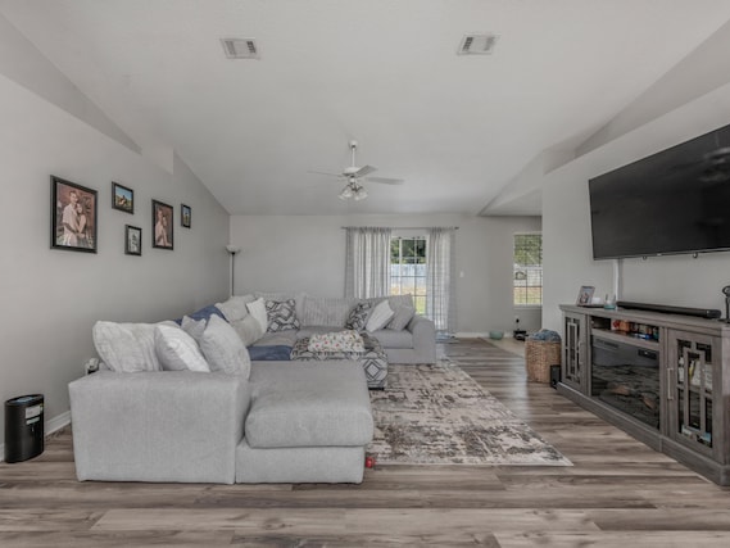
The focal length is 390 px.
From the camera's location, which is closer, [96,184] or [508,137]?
[96,184]

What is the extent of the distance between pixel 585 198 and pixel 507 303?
3.51 m

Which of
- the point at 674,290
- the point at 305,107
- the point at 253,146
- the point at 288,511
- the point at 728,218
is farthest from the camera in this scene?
the point at 253,146

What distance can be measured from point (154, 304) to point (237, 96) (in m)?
2.45

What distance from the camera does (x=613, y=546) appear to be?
1652 millimetres

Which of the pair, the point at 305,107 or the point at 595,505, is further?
the point at 305,107

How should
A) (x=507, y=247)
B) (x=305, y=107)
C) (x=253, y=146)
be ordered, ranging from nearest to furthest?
(x=305, y=107)
(x=253, y=146)
(x=507, y=247)

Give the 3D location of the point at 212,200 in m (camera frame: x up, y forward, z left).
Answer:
(1.22, 6.51, 2.56)

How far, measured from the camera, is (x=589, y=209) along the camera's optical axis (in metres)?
4.23

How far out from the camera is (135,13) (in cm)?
270

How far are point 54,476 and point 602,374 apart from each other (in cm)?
388

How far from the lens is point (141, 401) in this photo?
2043 mm

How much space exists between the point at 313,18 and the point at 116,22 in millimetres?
1426

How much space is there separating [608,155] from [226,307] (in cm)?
441

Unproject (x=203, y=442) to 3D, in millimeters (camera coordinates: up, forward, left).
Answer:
(-889, 2051, 855)

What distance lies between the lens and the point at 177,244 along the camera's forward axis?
5.08 metres

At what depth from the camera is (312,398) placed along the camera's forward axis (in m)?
2.14

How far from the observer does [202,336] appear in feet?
7.29

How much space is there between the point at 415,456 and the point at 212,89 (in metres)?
3.58

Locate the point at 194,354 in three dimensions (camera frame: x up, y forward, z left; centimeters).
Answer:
(-47, 225, 99)

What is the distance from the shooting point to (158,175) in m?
4.56

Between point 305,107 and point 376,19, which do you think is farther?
point 305,107

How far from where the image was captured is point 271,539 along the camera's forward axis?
166 cm
